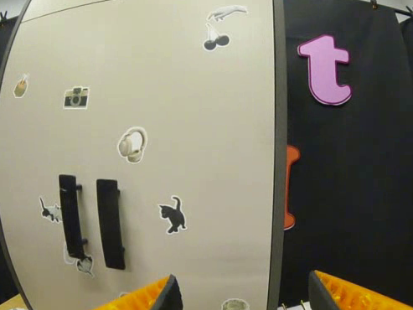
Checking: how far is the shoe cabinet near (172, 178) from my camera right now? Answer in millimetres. 440 millimetres
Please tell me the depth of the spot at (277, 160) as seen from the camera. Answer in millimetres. 436 millimetres
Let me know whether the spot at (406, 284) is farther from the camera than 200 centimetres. no
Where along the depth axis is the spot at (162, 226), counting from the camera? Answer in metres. 0.440 metres
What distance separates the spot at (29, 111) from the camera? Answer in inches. 18.2 inches
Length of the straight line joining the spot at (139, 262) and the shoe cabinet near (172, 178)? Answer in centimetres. 18.8 centimetres
